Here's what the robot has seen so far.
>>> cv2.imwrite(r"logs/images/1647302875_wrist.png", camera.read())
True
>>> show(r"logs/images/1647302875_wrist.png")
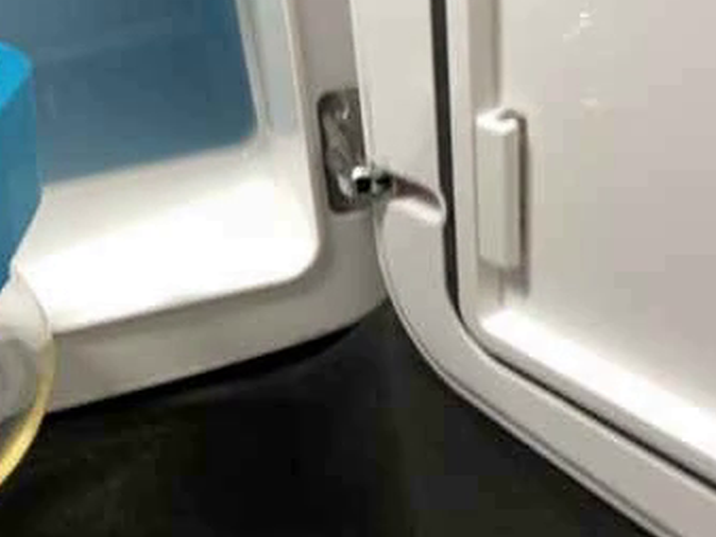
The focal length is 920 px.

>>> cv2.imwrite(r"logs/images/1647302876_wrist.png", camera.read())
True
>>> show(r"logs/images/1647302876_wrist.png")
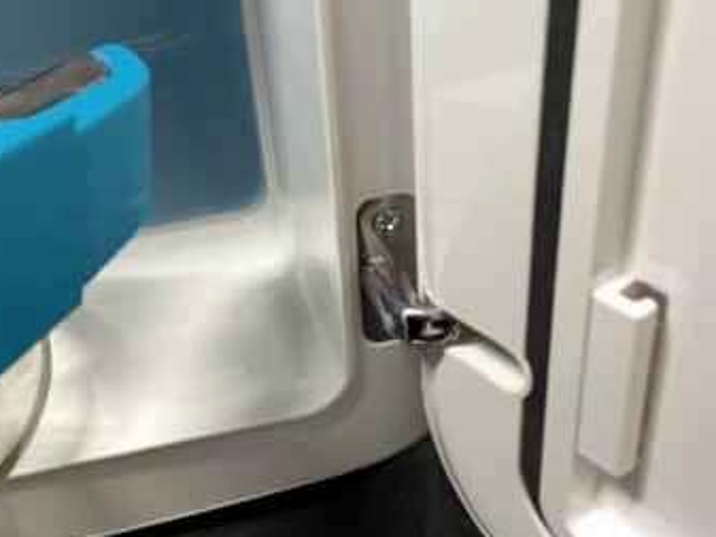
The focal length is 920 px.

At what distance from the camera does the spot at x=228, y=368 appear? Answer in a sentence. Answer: Along the camera's viewing axis, the spot at x=228, y=368 is 21.8cm out.
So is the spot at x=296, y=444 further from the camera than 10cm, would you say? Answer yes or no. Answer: Yes
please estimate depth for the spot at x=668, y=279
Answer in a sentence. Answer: The depth of the spot at x=668, y=279 is 13.8cm.
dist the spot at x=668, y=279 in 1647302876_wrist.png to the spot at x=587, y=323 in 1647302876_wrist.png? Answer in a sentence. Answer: Going straight from the spot at x=668, y=279 in 1647302876_wrist.png to the spot at x=587, y=323 in 1647302876_wrist.png covers 1.4cm.
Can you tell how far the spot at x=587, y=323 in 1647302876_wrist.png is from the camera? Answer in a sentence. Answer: The depth of the spot at x=587, y=323 in 1647302876_wrist.png is 14.6cm.
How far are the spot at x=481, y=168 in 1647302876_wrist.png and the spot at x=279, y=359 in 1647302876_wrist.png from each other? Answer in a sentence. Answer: A straight line from the spot at x=481, y=168 in 1647302876_wrist.png to the spot at x=279, y=359 in 1647302876_wrist.png would be 8.6cm long.
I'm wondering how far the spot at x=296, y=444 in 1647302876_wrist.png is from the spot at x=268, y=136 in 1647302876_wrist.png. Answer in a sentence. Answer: Taking depth into account, the spot at x=268, y=136 in 1647302876_wrist.png and the spot at x=296, y=444 in 1647302876_wrist.png are 8.6cm apart.
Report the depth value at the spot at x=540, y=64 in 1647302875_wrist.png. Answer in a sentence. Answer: The spot at x=540, y=64 in 1647302875_wrist.png sits 17.7cm from the camera.
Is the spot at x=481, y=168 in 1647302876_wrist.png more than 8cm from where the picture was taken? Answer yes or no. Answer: Yes
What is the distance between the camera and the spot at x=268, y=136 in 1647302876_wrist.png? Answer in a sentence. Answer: The range from the camera to the spot at x=268, y=136 in 1647302876_wrist.png is 25.0cm.
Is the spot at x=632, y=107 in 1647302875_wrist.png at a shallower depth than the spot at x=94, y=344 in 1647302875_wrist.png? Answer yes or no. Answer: Yes
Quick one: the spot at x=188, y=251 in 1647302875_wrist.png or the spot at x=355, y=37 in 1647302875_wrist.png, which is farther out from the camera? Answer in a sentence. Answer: Of the spot at x=355, y=37 in 1647302875_wrist.png and the spot at x=188, y=251 in 1647302875_wrist.png, the more distant from the viewpoint is the spot at x=188, y=251 in 1647302875_wrist.png.
